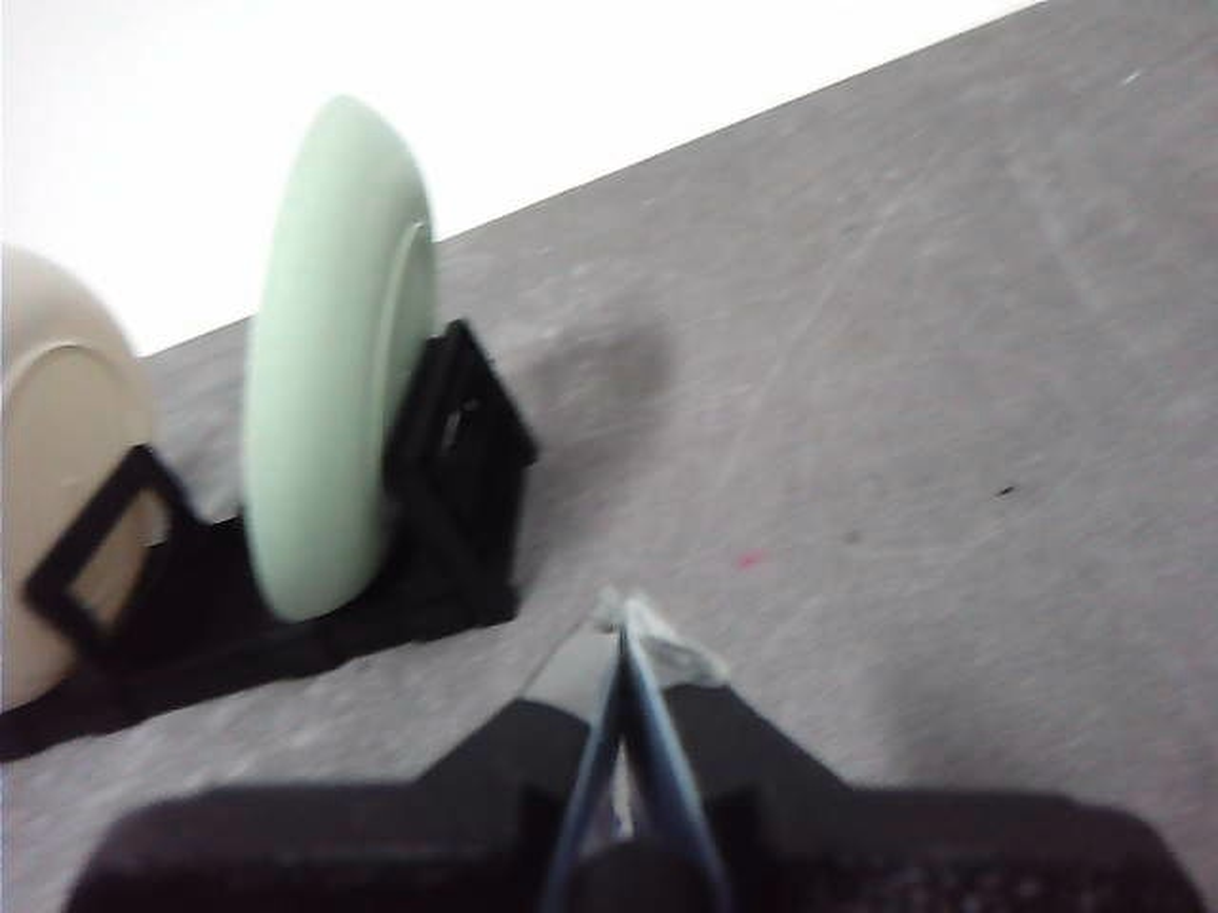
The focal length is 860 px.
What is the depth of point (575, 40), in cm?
68.1
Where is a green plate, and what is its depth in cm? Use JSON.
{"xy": [345, 322], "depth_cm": 25.3}
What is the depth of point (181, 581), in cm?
42.3
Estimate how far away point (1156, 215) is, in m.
0.378
